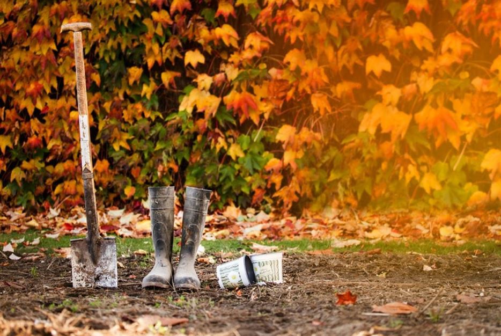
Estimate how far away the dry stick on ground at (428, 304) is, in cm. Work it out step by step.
Edge pixels: (415, 317), (444, 289)
Real size ≈ 14.1 cm
Apparent size = √((444 - 415)² + (317 - 289)²) = 40 px
Focal length ≈ 1190 px
Depth = focal length × real size / apparent size = 1190 × 14.1 / 40 = 419.5 cm
